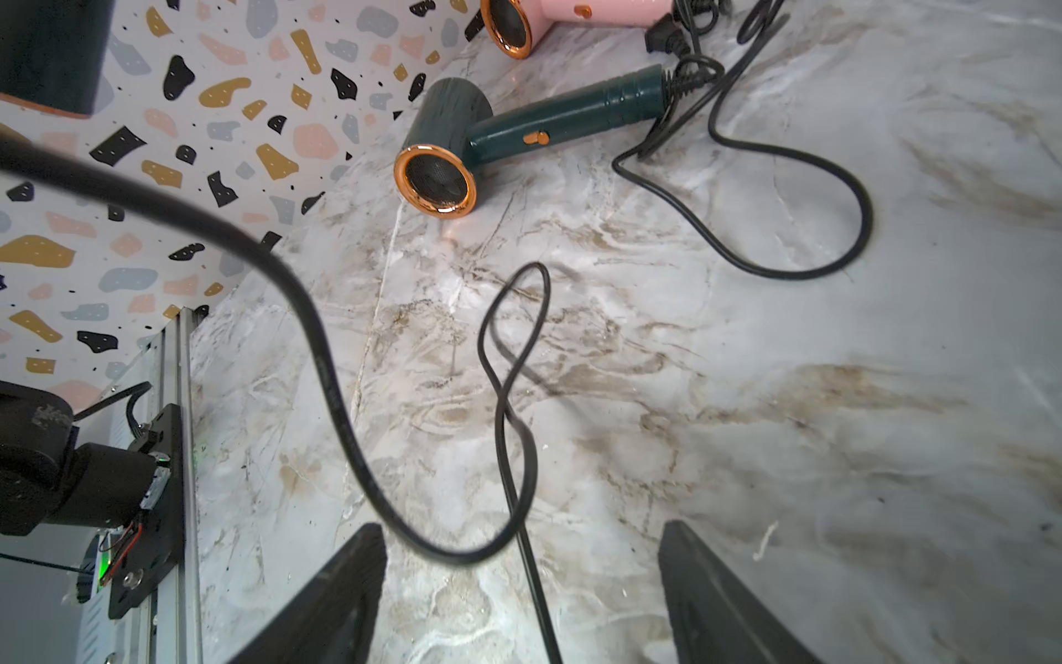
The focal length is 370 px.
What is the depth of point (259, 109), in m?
0.528
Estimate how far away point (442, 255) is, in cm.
34.7
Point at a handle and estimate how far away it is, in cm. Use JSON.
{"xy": [625, 100], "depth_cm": 28.2}
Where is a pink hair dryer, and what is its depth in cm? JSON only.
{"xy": [518, 26], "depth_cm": 44.2}
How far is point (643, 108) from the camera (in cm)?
28.1
